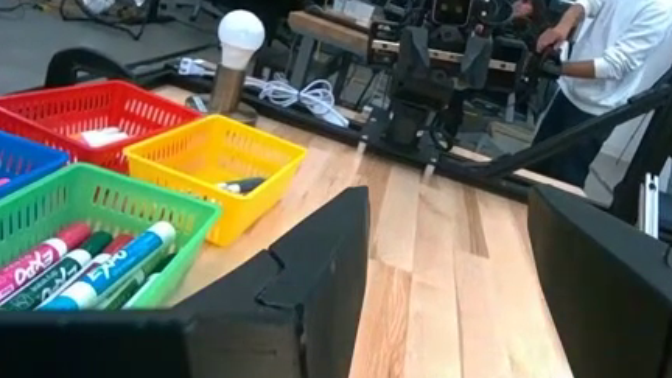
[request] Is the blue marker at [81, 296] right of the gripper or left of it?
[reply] left
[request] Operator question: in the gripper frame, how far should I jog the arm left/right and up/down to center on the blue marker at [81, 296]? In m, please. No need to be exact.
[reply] 0.20 left, 0.14 down
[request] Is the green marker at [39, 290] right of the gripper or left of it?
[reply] left
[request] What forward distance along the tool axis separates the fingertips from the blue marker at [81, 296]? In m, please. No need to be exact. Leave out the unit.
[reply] 0.14
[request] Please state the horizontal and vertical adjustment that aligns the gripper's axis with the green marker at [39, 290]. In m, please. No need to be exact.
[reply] 0.23 left, 0.14 down
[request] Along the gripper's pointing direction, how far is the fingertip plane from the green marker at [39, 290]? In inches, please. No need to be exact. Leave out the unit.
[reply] 6
